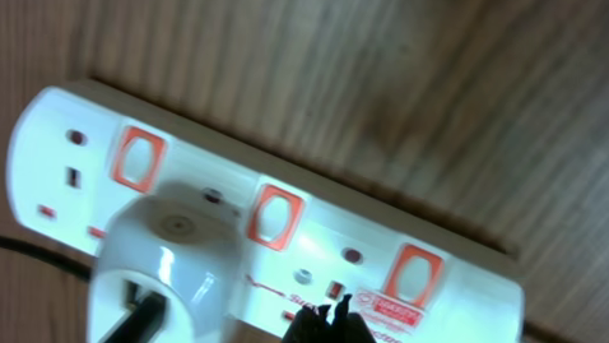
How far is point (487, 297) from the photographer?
142 millimetres

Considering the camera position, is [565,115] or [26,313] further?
[26,313]

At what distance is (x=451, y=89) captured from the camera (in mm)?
139

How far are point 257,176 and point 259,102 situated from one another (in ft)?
0.098

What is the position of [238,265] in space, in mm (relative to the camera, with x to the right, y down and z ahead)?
(-22, 32, 141)

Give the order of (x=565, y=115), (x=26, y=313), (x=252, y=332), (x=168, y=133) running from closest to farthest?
(x=565, y=115), (x=168, y=133), (x=252, y=332), (x=26, y=313)

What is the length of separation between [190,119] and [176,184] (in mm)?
30

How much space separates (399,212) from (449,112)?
0.042 meters

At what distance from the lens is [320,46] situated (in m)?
0.145

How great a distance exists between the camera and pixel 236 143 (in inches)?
6.39

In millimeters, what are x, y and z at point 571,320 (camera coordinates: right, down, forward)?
(112, 62, 162)

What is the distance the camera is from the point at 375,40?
14.0 centimetres

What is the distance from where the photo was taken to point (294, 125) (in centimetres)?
16.0

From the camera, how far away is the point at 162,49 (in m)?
0.161

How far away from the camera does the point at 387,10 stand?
0.135m

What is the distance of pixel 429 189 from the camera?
0.511 feet

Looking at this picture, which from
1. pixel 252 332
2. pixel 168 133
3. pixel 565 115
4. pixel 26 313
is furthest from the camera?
pixel 26 313

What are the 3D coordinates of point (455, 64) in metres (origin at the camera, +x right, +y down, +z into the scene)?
(0.051, -0.036, 0.136)

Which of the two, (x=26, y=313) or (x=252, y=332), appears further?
(x=26, y=313)

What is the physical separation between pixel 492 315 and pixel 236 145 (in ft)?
0.372

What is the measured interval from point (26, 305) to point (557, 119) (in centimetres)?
28.6

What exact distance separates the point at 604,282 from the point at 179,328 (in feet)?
0.522

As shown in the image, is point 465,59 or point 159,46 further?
point 159,46
